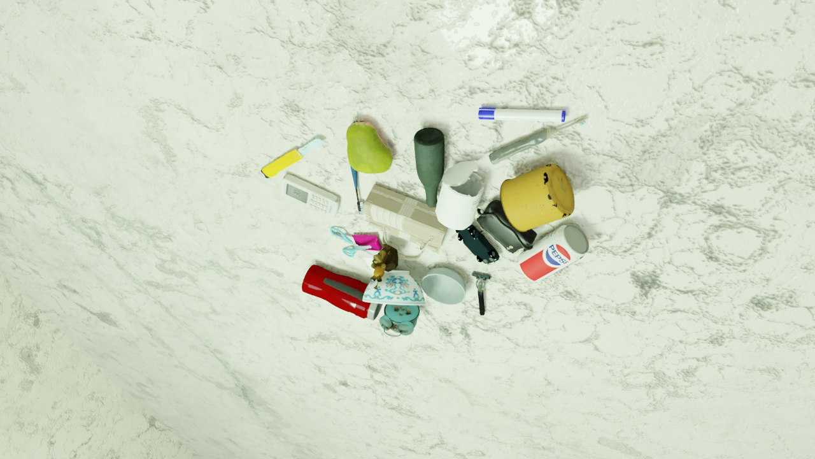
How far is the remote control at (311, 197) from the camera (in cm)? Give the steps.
Edges: (282, 182), (339, 207)
Real span across the line of sight ≈ 13.9 cm
Apparent span = √((339 − 282)² + (207 − 182)²) = 62 px
Focal length ≈ 580 px
Distance from the camera = focal length × real span ÷ apparent span = 580 × 13.9 ÷ 62 = 130.0 cm
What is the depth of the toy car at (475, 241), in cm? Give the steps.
Edges: (464, 229), (494, 261)
Real span across the line of sight ≈ 9.2 cm
Apparent span = √((494 − 464)² + (261 − 229)²) = 44 px
Distance from the camera = focal length × real span ÷ apparent span = 580 × 9.2 ÷ 44 = 121.3 cm
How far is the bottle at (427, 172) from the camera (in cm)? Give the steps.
Edges: (428, 127), (432, 207)
Real span across the line of sight ≈ 15.1 cm
Apparent span = √((432 − 428)² + (207 − 127)²) = 80 px
Distance from the camera = focal length × real span ÷ apparent span = 580 × 15.1 ÷ 80 = 109.5 cm
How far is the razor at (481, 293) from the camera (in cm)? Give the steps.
Edges: (476, 271), (484, 314)
Real span across the line of sight ≈ 10.1 cm
Apparent span = √((484 − 476)² + (314 − 271)²) = 44 px
Distance from the camera = focal length × real span ÷ apparent span = 580 × 10.1 ÷ 44 = 133.1 cm
